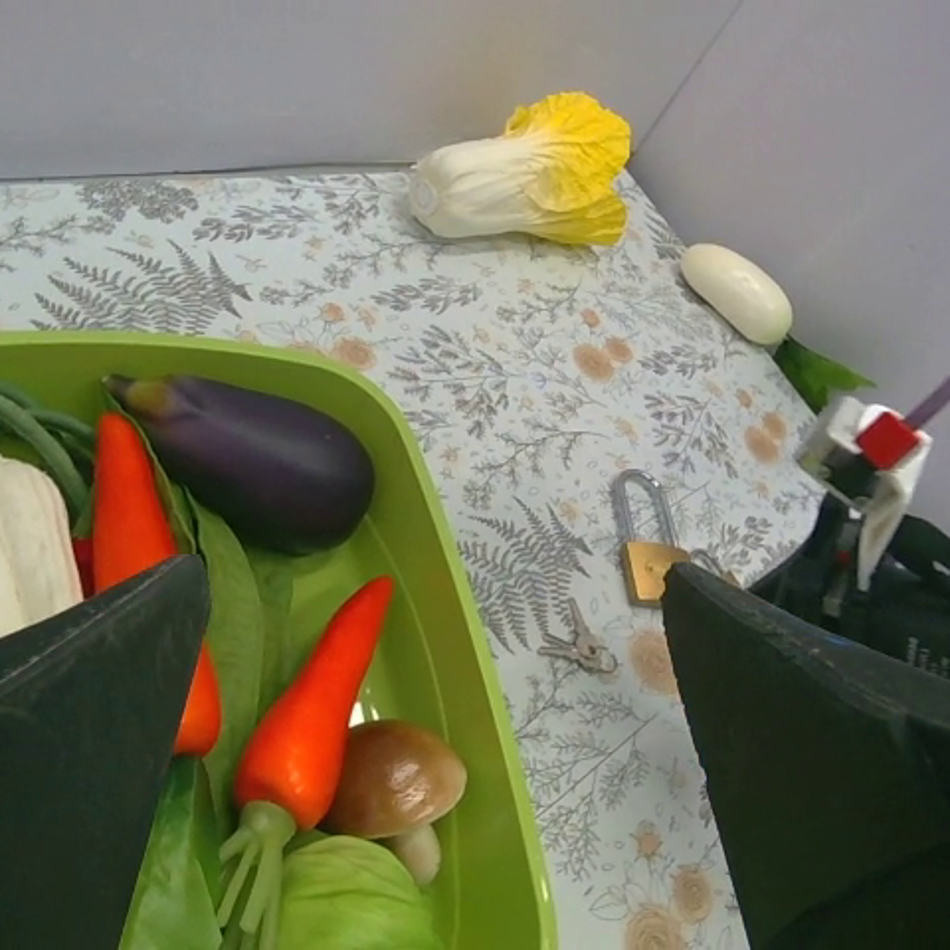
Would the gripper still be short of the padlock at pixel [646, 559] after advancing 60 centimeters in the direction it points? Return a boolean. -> false
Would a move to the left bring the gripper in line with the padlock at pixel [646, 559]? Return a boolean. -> false
